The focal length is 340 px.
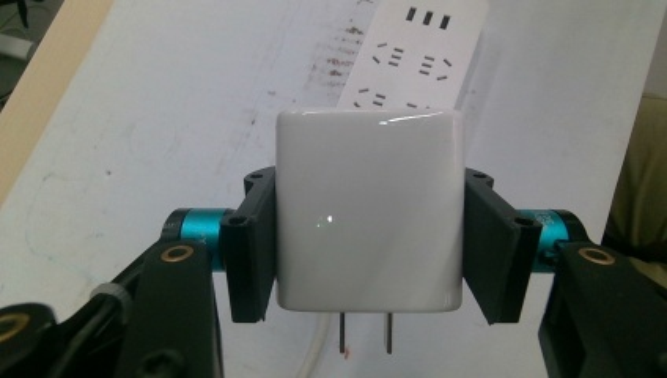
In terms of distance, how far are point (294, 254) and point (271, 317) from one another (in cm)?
19.9

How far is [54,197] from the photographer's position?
1.051ft

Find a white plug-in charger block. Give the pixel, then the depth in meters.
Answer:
[367, 211], 0.088 meters

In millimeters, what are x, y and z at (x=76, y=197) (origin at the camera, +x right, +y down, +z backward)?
(-240, 9, -317)

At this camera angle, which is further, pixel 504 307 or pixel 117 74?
pixel 117 74

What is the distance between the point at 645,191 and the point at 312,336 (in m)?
0.381

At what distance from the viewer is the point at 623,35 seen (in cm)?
27.6

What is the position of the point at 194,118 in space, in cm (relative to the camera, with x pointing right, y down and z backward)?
(-12.9, -6.5, -31.8)

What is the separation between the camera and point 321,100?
0.993 ft

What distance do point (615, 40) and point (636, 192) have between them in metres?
0.185

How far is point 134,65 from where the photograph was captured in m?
0.342

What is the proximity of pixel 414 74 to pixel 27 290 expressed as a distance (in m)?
0.384

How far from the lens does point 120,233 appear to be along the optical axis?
0.302 m

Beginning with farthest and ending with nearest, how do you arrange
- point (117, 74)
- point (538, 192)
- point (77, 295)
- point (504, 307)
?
point (117, 74) → point (77, 295) → point (538, 192) → point (504, 307)

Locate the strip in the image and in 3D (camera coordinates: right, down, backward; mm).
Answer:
(417, 54), at (68, -106, -269)

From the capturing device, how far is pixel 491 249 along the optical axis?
7.9 centimetres

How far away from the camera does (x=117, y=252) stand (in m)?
0.298

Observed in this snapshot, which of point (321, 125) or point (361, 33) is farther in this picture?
point (361, 33)

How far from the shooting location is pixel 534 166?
264 millimetres
